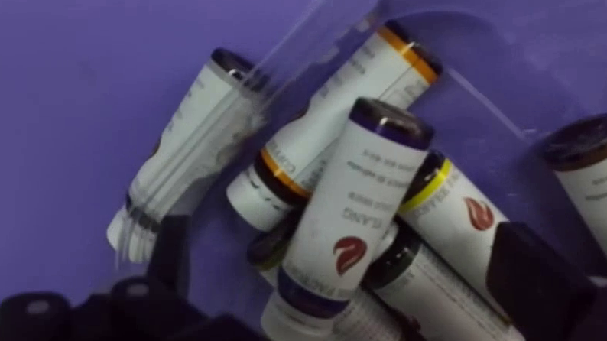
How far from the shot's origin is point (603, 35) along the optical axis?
0.629ft

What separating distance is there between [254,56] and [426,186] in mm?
72

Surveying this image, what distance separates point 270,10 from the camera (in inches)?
7.49

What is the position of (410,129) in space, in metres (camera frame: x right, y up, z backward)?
(0.028, 0.011, -0.153)

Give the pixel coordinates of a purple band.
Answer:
(357,203)

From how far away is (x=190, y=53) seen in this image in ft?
0.638

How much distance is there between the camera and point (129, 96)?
0.199 m

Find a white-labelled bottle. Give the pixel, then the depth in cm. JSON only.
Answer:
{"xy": [189, 149], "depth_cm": 17.9}

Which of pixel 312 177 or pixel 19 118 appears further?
pixel 19 118

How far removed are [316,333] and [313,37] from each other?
0.096 metres

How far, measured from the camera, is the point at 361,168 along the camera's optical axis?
154 millimetres

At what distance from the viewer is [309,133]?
0.570 feet

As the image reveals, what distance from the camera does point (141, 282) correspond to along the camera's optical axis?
0.373 feet

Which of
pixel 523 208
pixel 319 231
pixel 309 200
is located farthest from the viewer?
pixel 523 208

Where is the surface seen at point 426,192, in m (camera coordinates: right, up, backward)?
(0.037, -0.007, -0.176)

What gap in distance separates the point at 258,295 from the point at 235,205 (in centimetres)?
4.8

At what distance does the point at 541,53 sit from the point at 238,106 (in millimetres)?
99

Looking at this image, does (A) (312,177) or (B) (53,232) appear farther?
(B) (53,232)

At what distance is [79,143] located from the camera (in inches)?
8.07
